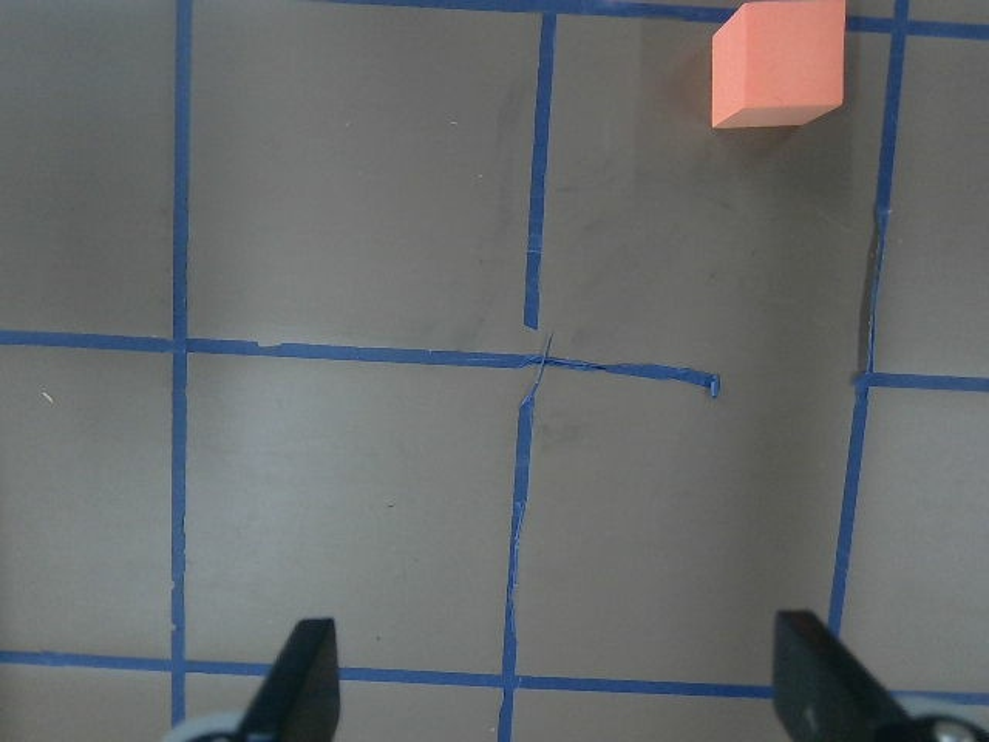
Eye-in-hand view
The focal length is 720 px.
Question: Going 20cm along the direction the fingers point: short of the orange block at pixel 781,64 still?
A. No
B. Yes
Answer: B

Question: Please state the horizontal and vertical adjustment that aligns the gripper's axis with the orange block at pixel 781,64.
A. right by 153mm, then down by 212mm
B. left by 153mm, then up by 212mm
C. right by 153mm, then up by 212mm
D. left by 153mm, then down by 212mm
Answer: C

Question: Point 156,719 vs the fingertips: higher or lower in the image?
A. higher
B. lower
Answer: B

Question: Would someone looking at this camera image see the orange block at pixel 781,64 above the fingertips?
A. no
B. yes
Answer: B

